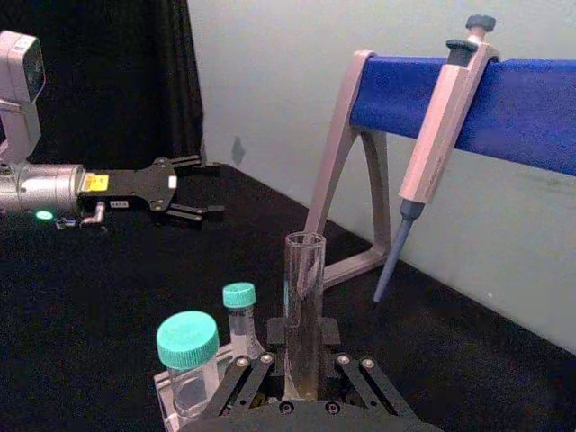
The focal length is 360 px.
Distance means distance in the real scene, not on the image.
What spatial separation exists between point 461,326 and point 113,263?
44.3cm

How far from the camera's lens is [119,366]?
326mm

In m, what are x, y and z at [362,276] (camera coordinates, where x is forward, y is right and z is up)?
(0.463, 0.099, -0.079)

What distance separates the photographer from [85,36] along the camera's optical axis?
2.631 ft

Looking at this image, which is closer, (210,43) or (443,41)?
(443,41)

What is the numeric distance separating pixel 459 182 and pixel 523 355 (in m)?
0.19

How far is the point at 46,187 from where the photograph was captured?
350mm

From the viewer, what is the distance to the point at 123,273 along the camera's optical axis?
46.6cm

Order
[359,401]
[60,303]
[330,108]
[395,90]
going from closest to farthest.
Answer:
[359,401]
[395,90]
[60,303]
[330,108]

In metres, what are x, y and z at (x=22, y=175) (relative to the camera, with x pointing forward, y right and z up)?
(0.346, -0.259, 0.041)

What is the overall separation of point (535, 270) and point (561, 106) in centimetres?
20.8

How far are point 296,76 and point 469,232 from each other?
0.38 m

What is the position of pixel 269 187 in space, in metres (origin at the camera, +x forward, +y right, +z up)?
(0.758, -0.035, 0.061)

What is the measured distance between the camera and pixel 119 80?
0.87 meters

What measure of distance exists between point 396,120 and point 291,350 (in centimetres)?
24.4

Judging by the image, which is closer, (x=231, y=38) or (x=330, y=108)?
(x=330, y=108)

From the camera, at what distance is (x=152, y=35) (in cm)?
87.7

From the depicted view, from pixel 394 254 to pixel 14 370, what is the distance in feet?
1.16

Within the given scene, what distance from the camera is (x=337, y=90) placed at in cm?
53.7

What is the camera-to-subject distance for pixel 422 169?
265 millimetres

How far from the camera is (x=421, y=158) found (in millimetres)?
264

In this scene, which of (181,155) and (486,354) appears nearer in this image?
(486,354)

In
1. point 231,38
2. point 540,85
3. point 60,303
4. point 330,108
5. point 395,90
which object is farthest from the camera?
point 231,38
